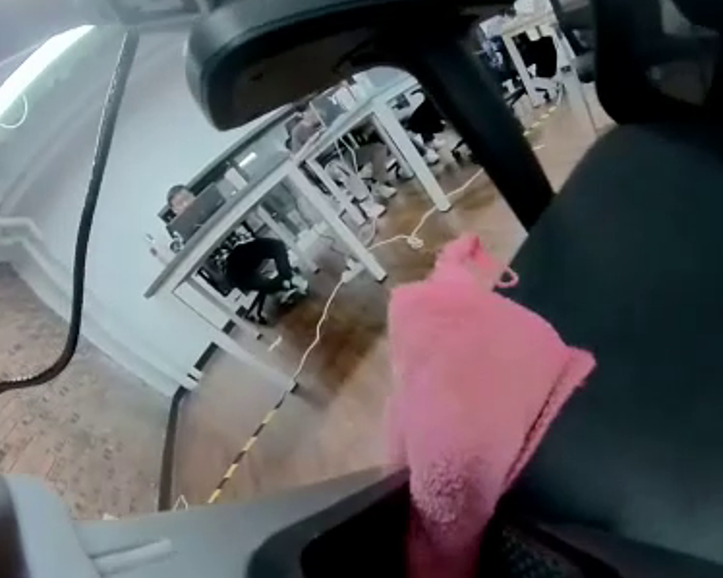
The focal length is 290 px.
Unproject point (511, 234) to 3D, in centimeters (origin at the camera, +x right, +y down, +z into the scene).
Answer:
(59.6, -23.9, 108.7)

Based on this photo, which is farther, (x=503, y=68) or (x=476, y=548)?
(x=503, y=68)

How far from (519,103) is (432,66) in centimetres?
318.5

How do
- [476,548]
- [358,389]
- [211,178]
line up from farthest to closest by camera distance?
1. [211,178]
2. [358,389]
3. [476,548]

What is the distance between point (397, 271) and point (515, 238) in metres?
0.626

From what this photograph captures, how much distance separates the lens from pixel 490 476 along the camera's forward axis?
7.0 centimetres

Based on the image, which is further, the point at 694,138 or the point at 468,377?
the point at 694,138

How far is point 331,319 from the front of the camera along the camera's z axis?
1.623m

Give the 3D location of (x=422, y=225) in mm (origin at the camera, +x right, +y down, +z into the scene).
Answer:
(351, -388, 1727)

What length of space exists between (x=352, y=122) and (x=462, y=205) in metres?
0.781

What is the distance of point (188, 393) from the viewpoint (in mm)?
2855

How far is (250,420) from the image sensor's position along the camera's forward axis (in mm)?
1509

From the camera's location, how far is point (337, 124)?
1.721 m

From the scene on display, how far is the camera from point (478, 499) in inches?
2.73

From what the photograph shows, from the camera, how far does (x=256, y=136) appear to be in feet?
10.880

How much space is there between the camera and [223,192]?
71.92 inches

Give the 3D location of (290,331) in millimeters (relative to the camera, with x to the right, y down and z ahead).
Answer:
(-462, 268, 1938)

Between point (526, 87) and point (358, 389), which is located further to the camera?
point (526, 87)

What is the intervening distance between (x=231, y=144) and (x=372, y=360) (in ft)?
10.489

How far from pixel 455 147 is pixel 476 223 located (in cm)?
130.6

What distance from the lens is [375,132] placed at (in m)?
2.554

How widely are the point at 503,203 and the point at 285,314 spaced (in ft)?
5.539

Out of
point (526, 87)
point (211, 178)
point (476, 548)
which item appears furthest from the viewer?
point (211, 178)
